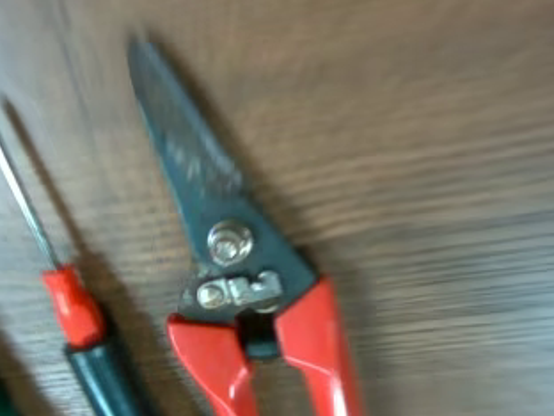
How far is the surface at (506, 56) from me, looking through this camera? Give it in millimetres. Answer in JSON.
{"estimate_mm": 154}
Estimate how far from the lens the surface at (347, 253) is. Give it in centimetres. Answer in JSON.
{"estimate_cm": 17.1}
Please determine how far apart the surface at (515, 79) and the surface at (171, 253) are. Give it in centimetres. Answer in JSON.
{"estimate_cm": 10.7}
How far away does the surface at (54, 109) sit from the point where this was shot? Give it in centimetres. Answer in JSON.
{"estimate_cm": 16.2}
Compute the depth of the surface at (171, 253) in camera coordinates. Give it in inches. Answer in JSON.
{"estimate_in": 6.8}
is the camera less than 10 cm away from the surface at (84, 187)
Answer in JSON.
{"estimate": false}
